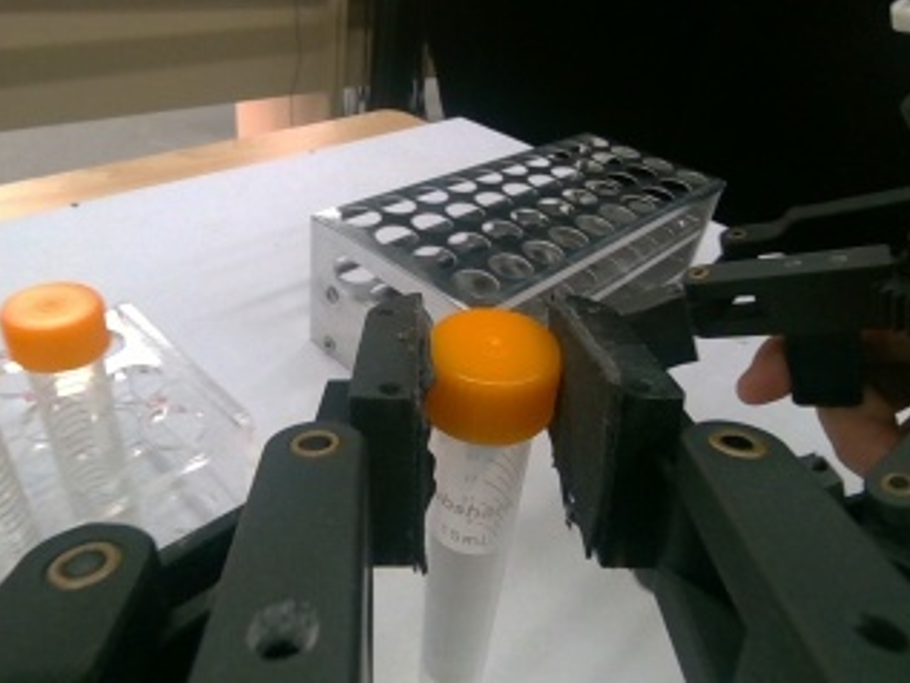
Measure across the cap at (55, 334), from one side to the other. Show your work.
Real size ≈ 1.9 cm
Opposite edges: (47, 286), (62, 368)
Apparent size = √((62 − 47)² + (368 − 286)²) = 83 px
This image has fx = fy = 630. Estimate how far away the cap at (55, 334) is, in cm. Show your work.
Depth = focal length × real size ÷ apparent size = 630 × 1.9 ÷ 83 = 14.4 cm
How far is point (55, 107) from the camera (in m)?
1.403
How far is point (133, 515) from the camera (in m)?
0.171
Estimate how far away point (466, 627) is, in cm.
12.3
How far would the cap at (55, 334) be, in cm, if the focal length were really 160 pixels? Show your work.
Depth = focal length × real size ÷ apparent size = 160 × 1.9 ÷ 83 = 3.7 cm
